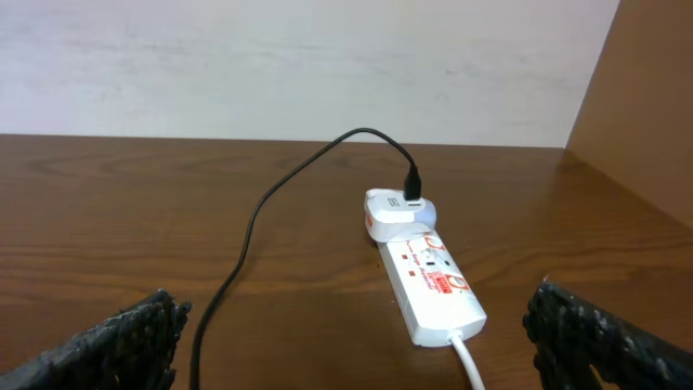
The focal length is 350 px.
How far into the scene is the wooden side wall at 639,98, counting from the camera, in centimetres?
about 52.7 cm
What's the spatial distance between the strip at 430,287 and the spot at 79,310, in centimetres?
about 29.4 cm
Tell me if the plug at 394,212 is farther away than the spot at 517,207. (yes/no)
no
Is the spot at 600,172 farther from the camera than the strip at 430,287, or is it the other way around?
the spot at 600,172
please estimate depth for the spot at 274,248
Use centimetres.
about 37.0 cm
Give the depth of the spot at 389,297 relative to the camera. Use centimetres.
about 32.4 cm
